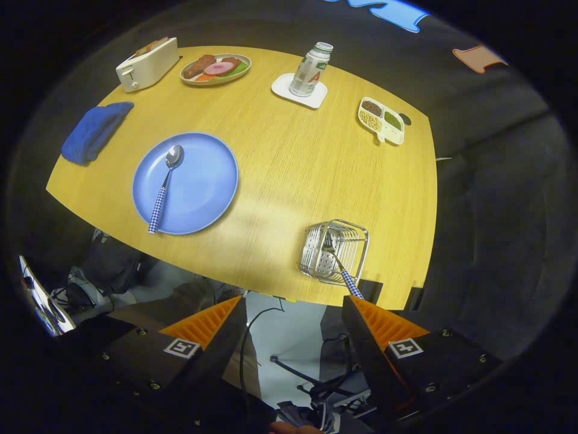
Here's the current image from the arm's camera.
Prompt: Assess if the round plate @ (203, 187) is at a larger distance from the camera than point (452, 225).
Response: No.

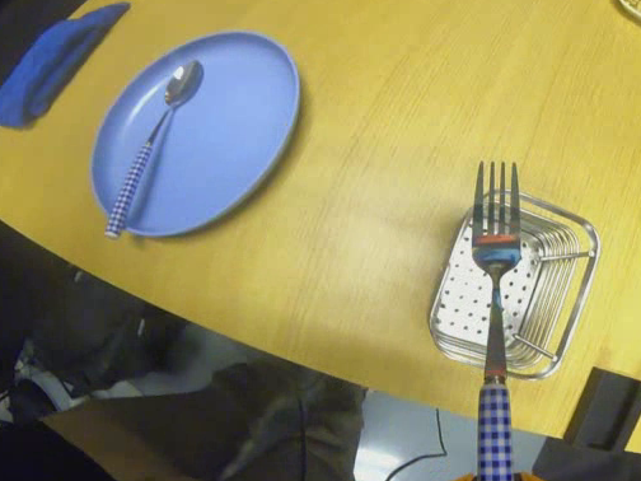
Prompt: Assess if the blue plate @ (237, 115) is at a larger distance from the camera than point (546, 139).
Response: Yes.

